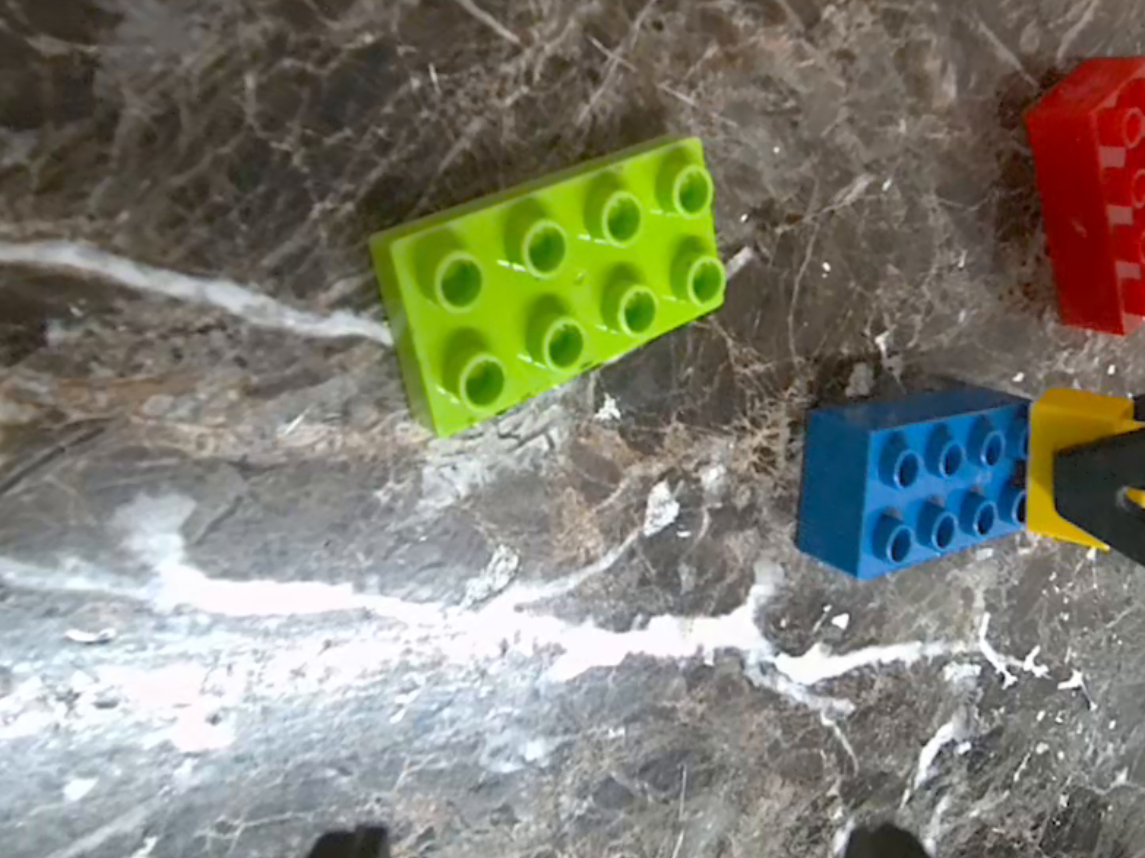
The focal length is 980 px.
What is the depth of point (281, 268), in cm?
15.0
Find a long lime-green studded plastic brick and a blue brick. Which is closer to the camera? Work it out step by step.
Long lime-green studded plastic brick: at (571, 266), depth ≈ 16.9 cm
Blue brick: at (892, 510), depth ≈ 22.1 cm
Comparison: 16.9 < 22.1
Closer: long lime-green studded plastic brick
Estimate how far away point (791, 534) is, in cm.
23.0
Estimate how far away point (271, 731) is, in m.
0.16
